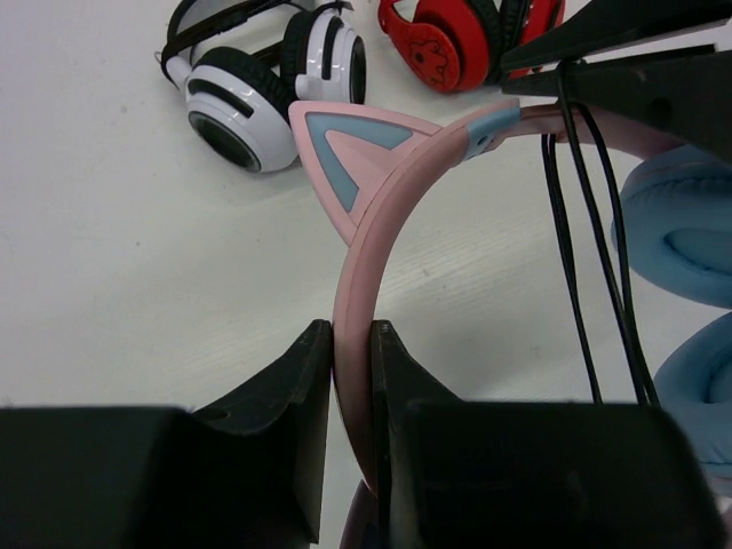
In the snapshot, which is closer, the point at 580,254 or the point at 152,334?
the point at 152,334

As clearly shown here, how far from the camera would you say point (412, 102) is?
1.366ft

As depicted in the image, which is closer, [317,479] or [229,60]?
[317,479]

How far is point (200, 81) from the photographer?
31.4cm

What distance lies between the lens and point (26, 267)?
365 millimetres

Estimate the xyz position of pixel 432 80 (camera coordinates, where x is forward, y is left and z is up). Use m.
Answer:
(0.389, -0.056, 0.175)

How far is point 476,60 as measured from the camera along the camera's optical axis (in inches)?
14.16

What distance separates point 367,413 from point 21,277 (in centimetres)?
37.5

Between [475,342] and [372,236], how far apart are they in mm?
255

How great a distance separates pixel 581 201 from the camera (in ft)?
1.312

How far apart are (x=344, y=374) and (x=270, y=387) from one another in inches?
1.63

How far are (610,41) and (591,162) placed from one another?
0.329 m

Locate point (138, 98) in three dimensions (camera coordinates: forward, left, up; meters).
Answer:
(0.406, 0.211, 0.166)

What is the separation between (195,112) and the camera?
0.324 m

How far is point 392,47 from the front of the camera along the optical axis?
1.406 feet

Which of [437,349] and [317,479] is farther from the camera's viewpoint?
[437,349]

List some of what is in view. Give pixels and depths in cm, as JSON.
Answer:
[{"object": "light blue ear cups", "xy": [685, 228], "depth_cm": 16.0}]

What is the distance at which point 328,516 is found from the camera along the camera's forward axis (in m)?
0.333
